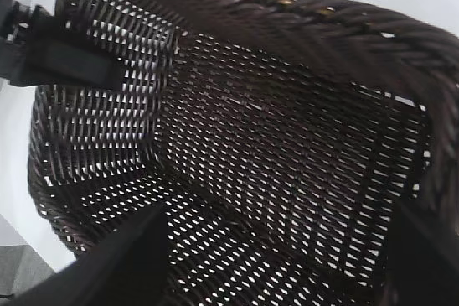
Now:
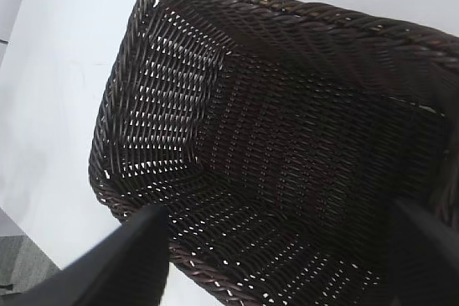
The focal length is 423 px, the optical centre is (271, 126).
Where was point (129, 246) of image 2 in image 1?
on the gripper
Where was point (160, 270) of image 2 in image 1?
on the gripper
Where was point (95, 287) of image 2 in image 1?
on the gripper
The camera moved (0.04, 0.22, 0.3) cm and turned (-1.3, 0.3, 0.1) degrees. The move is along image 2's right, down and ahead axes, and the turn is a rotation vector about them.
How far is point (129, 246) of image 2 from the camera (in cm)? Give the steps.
Same point in image 1: it moves with the camera, so can't triangulate
Depth ≈ 9.2 cm
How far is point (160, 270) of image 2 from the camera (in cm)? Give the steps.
Same point in image 1: it moves with the camera, so can't triangulate
Depth ≈ 11.2 cm
